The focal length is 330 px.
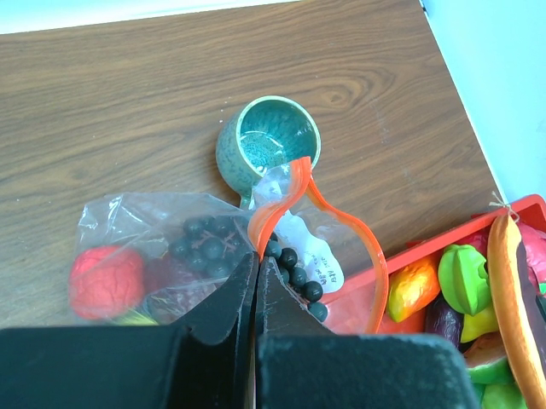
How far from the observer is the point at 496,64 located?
0.558 metres

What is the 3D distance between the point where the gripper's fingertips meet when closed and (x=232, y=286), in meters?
0.046

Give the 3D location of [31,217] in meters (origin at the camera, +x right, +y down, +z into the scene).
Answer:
(-0.237, 0.010, 0.316)

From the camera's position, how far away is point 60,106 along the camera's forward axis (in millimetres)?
341

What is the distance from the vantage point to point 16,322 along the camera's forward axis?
0.299 meters

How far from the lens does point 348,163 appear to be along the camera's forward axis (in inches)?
18.34

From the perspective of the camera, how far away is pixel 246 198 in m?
0.363

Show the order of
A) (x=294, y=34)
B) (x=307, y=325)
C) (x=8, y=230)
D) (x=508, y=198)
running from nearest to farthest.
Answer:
1. (x=307, y=325)
2. (x=8, y=230)
3. (x=294, y=34)
4. (x=508, y=198)

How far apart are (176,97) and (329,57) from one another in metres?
0.237

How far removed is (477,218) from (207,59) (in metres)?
0.408

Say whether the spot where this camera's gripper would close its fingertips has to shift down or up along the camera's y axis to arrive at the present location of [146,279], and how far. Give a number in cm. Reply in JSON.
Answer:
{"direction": "down", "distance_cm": 4.1}

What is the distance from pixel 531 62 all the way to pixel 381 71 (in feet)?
0.769

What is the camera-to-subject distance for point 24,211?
31.4 cm

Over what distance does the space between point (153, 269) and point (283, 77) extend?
0.301 meters

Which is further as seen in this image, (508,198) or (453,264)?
(508,198)

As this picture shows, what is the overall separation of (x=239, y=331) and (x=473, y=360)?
1.496 feet

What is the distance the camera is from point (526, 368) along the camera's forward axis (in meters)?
0.356

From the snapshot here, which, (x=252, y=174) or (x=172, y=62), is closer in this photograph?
(x=252, y=174)

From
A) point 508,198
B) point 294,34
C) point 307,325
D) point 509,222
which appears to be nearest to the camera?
point 307,325

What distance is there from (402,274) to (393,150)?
0.625 feet

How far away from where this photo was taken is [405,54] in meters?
0.550

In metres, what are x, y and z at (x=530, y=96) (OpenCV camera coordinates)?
(0.408, -0.179, 0.533)

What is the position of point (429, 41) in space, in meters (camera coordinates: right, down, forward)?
(0.266, -0.292, 0.579)

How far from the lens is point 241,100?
16.53 inches

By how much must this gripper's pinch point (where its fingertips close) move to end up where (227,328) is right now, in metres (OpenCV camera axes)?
(-0.003, 0.002, -0.077)

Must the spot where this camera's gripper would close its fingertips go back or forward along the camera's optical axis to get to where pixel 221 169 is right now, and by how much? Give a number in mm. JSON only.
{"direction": "forward", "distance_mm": 208}

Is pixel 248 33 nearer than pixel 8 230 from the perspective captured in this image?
No
